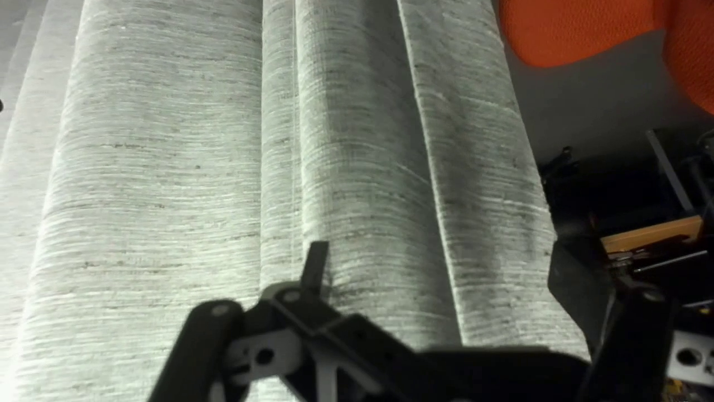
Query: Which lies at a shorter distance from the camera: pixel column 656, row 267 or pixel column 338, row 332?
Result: pixel column 338, row 332
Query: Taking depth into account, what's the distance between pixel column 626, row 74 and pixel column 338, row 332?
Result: about 301.6 cm
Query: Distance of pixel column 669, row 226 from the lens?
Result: about 293.7 cm
